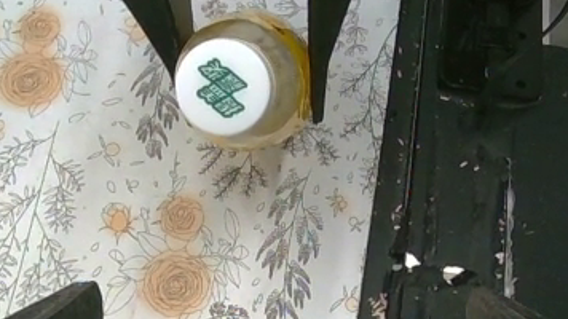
Is the gripper located left or right of the yellow bottle at <244, 67> in the camera view?
A: left
B: right
Answer: B
Left or right: which lateral move takes the gripper away from the white cap at <227, 101>?
A: left
B: right
Answer: B
